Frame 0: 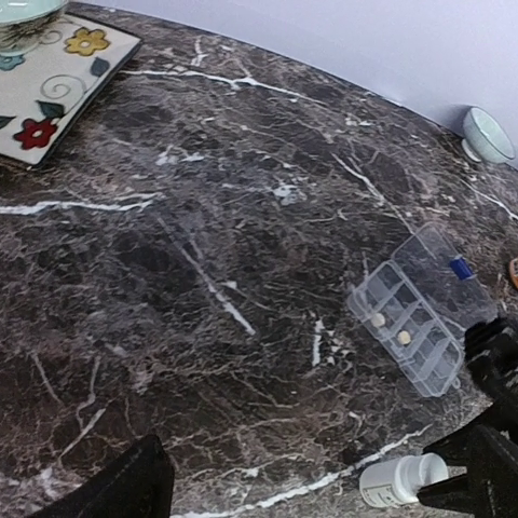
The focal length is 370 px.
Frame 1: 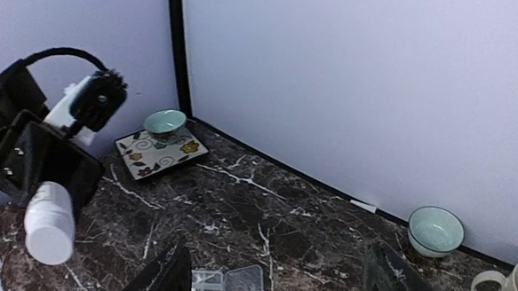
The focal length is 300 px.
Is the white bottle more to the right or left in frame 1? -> left
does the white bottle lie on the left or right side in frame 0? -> right
